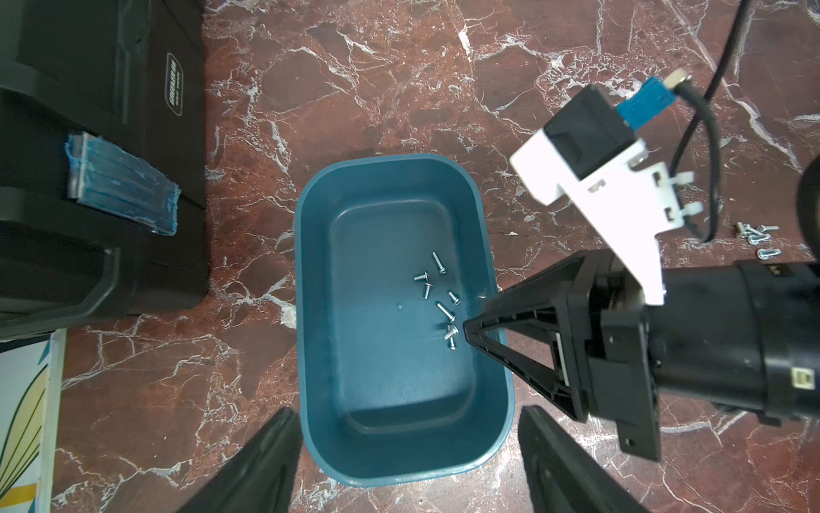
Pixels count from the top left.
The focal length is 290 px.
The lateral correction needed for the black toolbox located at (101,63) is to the left.
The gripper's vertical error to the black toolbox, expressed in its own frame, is 11 centimeters up.
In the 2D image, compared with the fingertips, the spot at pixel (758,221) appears higher.
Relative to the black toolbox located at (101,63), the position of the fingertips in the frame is lower.
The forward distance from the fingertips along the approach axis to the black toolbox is 18 centimeters.
